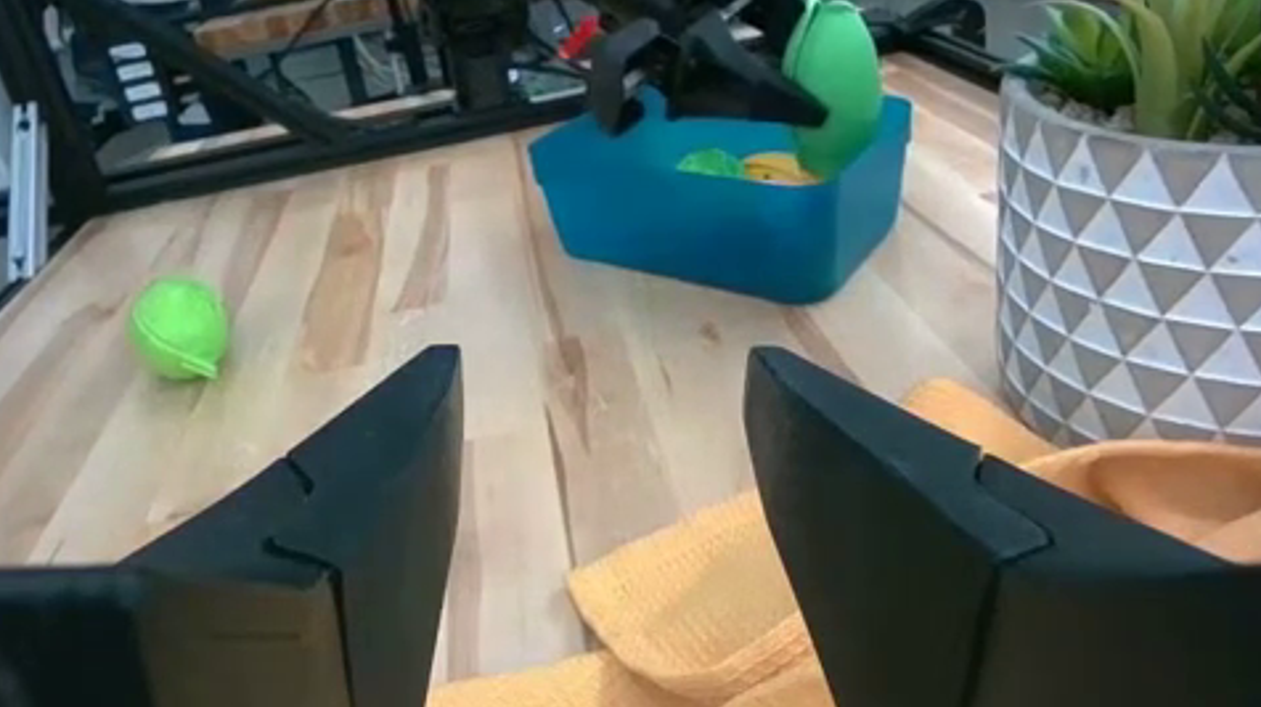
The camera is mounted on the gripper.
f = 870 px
the blue container observed depth (inches) = 16.5
the lime toy at column 181, row 327 span across (inches) = 1.9
foreground pick, the yellow cloth vs the lime toy at column 181, row 327 = yellow cloth
